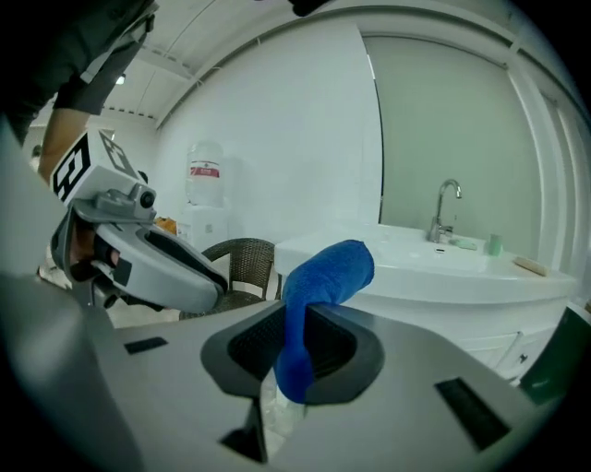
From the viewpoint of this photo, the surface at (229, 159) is 93 cm away.
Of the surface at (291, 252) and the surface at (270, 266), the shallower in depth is the surface at (291, 252).
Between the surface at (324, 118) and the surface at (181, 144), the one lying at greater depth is the surface at (181, 144).
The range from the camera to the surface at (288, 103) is 72 cm.
